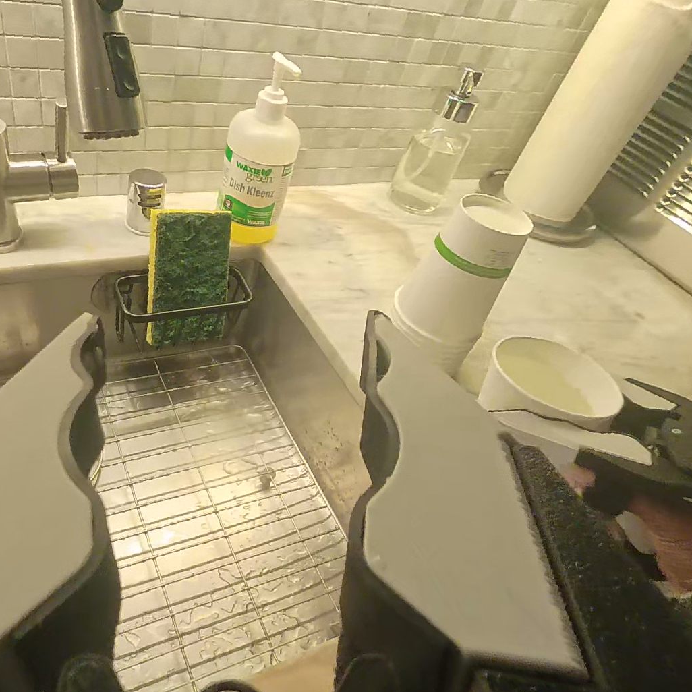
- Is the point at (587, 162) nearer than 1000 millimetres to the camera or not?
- Yes.
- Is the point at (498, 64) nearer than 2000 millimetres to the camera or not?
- Yes.
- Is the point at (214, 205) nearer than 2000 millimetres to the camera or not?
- Yes.
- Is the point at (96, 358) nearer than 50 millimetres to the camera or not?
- No.
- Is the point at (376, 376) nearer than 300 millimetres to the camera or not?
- Yes.
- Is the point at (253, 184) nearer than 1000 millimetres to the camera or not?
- Yes.
